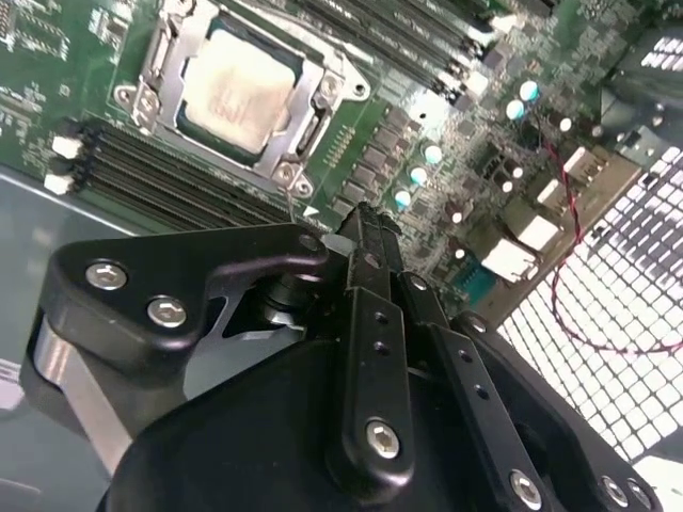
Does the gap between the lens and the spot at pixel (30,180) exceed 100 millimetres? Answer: Yes
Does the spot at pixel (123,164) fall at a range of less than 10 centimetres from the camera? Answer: No
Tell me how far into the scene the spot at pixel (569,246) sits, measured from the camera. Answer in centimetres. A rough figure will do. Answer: ~19 centimetres
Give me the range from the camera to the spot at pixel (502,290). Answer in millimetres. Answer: ~224 millimetres
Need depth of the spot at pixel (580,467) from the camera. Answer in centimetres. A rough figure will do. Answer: ~8 centimetres
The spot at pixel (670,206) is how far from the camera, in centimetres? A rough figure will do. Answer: ~16 centimetres
